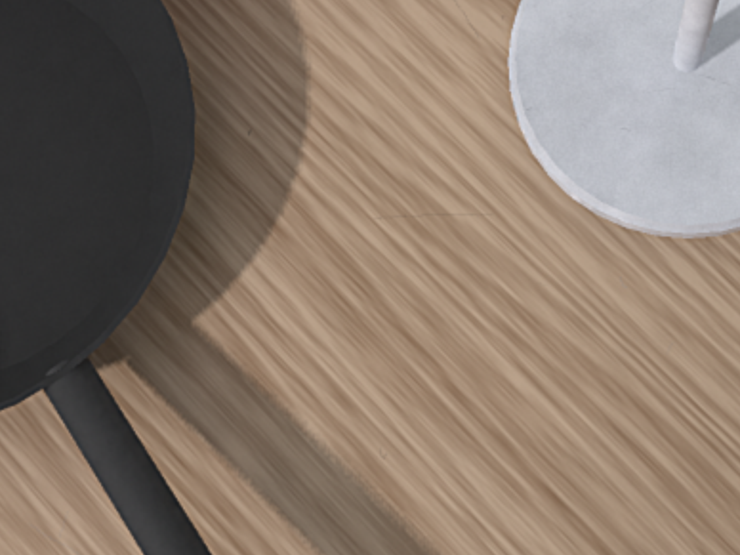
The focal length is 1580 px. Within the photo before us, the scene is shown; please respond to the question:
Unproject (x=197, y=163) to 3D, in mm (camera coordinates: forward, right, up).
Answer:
(690, -75, 50)

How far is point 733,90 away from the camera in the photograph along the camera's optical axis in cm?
65.7

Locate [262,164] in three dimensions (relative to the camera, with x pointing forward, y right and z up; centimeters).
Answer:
(68.6, -4.7, 4.9)

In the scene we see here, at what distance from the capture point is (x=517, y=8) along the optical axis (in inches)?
27.13

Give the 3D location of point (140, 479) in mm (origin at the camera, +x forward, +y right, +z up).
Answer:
(608, -88, -77)

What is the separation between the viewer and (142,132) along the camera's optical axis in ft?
2.267

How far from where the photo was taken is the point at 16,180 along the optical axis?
0.692m

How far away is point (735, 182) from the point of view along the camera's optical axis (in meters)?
0.648

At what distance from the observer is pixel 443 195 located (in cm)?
67.5

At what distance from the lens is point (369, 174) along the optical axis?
680mm

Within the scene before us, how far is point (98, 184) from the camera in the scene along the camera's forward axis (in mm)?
688

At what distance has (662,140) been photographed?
2.150 feet
